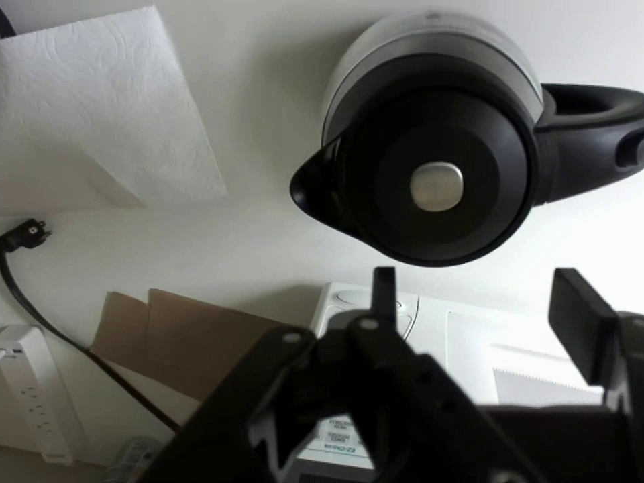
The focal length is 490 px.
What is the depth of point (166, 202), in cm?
51.4
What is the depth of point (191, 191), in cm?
50.7
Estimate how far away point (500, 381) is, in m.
0.509
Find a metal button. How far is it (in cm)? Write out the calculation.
Location: (437, 176)
Edges: (410, 186), (462, 186)
Span in pixels = 462 - 410 = 52 px
Real span ≈ 2.6 cm
Depth = focal length × real span / span in pixels = 490 × 2.6 / 52 = 24.5 cm
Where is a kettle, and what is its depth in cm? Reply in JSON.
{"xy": [461, 145], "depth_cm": 23.9}
